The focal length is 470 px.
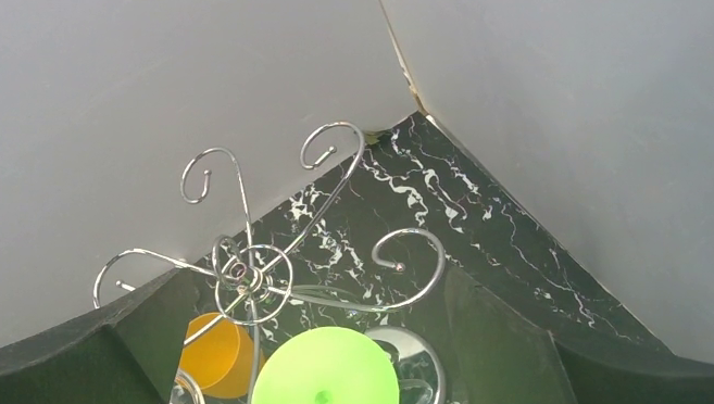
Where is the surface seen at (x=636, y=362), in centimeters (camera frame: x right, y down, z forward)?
(4.0, 2.3, 7.0)

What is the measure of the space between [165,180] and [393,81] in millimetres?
372

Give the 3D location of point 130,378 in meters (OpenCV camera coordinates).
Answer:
(-0.048, 0.037, 0.095)

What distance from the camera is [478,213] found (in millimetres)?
644

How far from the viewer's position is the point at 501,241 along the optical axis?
0.611 meters

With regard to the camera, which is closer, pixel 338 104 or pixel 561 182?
pixel 561 182

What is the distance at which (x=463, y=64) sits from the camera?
50.4 centimetres

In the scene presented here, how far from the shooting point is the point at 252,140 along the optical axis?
0.683 m

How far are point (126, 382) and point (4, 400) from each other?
0.125 feet

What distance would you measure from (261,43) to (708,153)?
486mm

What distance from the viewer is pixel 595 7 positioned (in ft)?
0.919

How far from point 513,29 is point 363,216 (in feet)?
1.257

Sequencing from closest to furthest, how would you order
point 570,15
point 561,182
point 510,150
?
1. point 570,15
2. point 561,182
3. point 510,150

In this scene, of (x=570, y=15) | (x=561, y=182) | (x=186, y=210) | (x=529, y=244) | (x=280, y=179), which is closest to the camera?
(x=570, y=15)

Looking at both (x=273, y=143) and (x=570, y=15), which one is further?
(x=273, y=143)

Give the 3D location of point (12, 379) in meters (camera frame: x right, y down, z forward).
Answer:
(-0.047, 0.024, 0.059)

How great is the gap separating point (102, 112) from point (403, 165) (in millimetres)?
422

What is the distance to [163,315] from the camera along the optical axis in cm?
11.8

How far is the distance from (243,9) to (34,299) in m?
0.526

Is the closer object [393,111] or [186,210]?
[186,210]

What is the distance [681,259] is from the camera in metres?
0.351

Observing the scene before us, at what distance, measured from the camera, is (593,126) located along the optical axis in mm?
346

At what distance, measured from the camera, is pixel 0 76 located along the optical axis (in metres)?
0.477
